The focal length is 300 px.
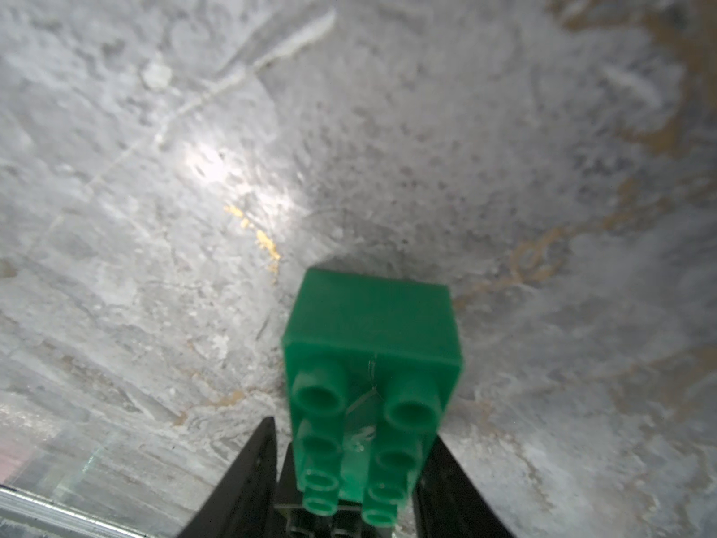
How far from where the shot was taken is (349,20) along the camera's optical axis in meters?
0.040

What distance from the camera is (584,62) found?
0.135 ft

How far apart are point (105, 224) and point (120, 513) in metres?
0.215

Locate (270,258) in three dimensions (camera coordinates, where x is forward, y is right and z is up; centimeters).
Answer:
(6.4, -1.9, 0.2)

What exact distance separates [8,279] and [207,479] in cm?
11.0

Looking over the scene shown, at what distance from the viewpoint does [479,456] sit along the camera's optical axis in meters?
0.101

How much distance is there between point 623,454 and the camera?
0.092 metres

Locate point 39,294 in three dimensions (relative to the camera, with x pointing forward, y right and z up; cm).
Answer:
(7.7, -8.6, -0.6)

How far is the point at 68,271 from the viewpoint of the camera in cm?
7.2

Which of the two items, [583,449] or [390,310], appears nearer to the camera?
[390,310]

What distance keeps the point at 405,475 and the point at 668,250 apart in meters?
0.065

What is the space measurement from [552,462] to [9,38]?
0.514 feet

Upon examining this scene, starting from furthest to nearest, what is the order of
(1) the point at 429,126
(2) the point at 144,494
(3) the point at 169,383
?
(2) the point at 144,494 → (3) the point at 169,383 → (1) the point at 429,126

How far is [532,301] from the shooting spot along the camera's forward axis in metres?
0.064

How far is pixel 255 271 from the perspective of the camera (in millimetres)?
66

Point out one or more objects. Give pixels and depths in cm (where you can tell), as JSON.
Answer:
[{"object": "marbled bench", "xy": [114, 185], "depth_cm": 5.7}, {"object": "green brick", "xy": [372, 353]}]

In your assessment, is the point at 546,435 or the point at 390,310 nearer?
the point at 390,310

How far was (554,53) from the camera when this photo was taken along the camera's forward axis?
41 millimetres
